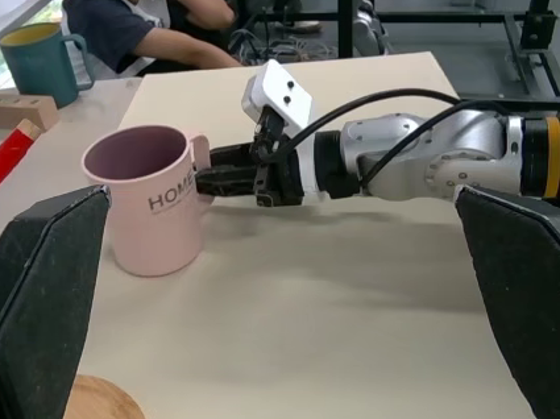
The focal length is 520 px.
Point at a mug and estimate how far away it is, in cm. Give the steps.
Location: (149, 233)
Endpoints: (135, 127), (185, 265)
Apparent size = √((185 − 135)² + (265 − 127)²) = 147 px
Actual size ≈ 12.2 cm
Distance = focal length × actual size / apparent size = 520 × 12.2 / 147 = 43.2 cm
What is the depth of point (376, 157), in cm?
40.0
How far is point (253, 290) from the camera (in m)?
0.394
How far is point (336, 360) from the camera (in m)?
0.340
